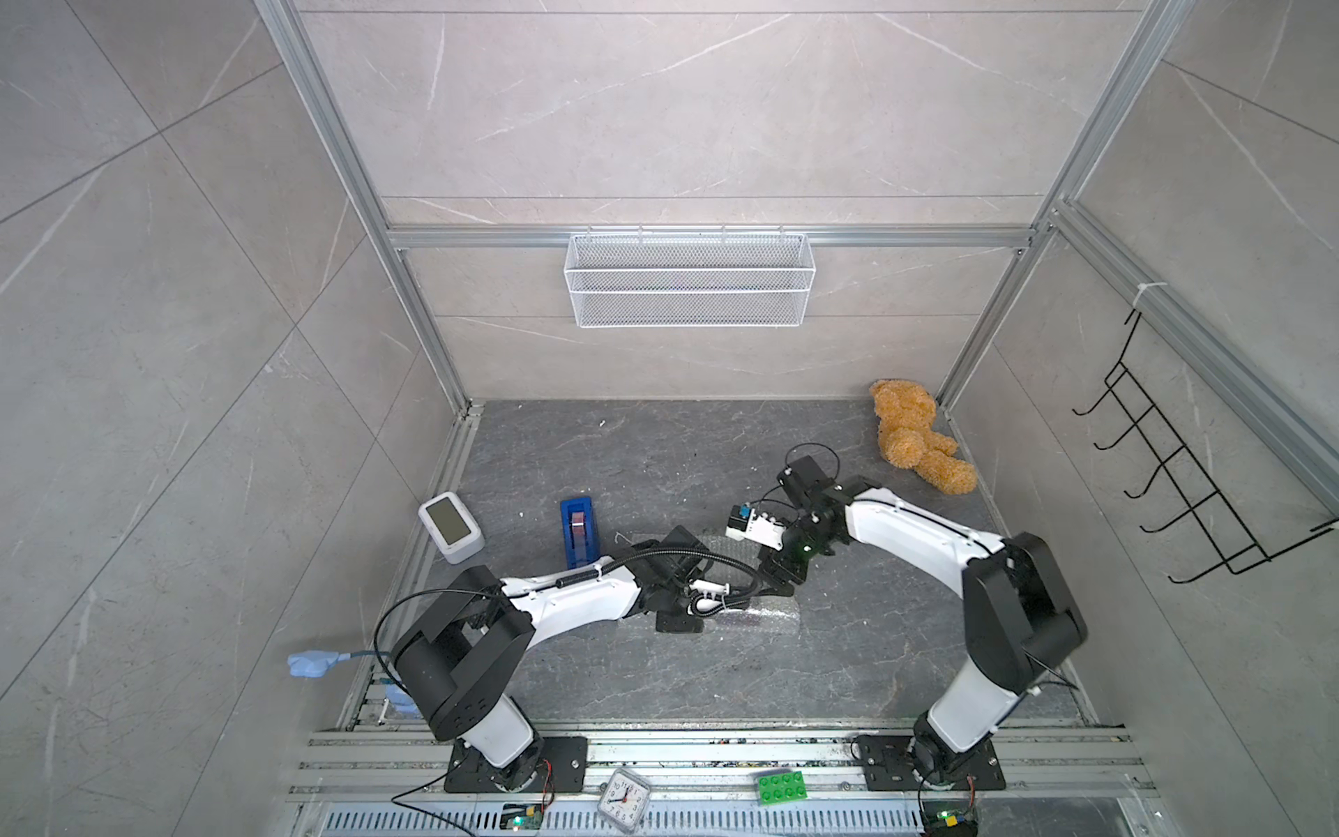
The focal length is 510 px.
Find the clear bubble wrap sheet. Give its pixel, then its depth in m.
(773, 614), 0.842 m
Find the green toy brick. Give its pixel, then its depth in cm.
(787, 787), 70.1 cm
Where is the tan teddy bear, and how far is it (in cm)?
(900, 430), 96.9 cm
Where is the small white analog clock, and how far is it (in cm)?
(624, 796), 70.8 cm
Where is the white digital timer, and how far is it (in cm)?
(452, 528), 96.4 cm
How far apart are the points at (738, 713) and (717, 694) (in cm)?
4.3
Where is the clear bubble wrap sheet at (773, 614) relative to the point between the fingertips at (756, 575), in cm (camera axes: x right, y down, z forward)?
2.3, 5.6, -3.3
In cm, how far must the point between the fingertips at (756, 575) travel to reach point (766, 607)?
5.7
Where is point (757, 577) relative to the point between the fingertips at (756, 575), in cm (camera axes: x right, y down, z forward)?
-0.9, -1.5, -7.6
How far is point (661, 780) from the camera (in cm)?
74.7
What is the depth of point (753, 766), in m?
0.763
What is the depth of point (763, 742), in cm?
78.5
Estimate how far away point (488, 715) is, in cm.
48.3
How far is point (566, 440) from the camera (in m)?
1.160
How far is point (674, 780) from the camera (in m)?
0.742
